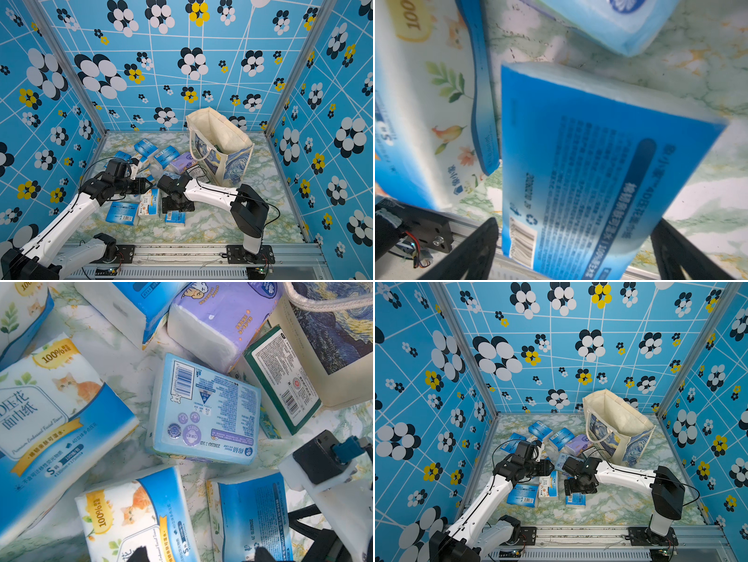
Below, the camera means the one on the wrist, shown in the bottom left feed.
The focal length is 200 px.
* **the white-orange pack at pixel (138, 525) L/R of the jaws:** left
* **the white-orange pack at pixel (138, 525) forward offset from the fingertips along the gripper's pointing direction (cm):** 6
